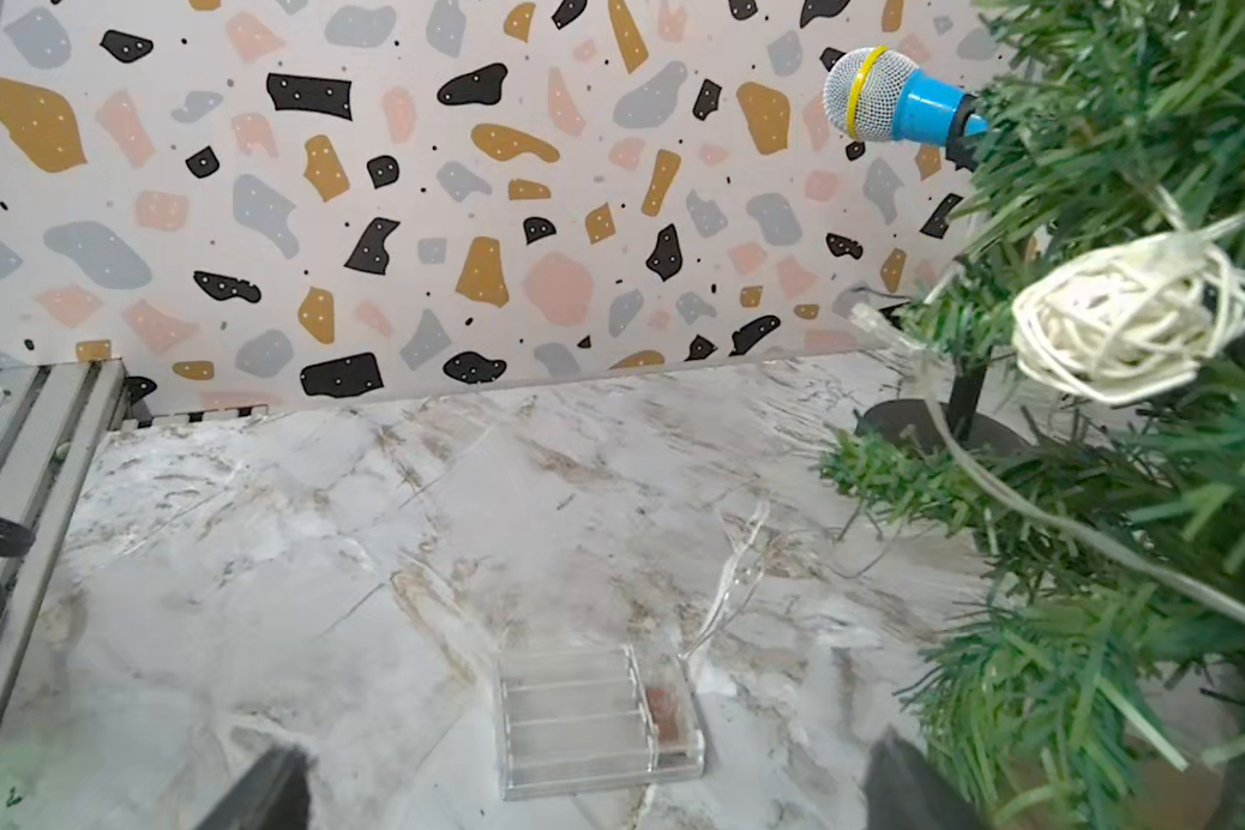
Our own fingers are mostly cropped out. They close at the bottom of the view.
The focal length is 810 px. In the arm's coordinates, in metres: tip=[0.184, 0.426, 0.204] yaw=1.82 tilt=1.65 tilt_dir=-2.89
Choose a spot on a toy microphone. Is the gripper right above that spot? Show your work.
Toy microphone: pixel (889, 100)
Going straight down, the gripper lands: below the image
Gap right in the image ≈ 0.162 m
Gap up in the image ≈ 0.399 m
Image right, in the arm's axes = (cos(yaw), sin(yaw)) = (cos(1.82), sin(1.82)) = (-0.247, 0.969)
Image up, in the arm's axes = (-sin(yaw), cos(yaw)) = (-0.969, -0.247)
Move = gap right × image right + gap up × image up = 0.162 × (-0.247, 0.969) + 0.399 × (-0.969, -0.247) = (-0.427, 0.058) m
Goal = tip + move = (0.184, 0.426) + (-0.427, 0.058) = (-0.243, 0.484) m
Length of the move = √((-0.427)² + 0.058²) = 0.431 m
Lined up (within 0.02 m)? 0.431 ≥ 0.02, so no
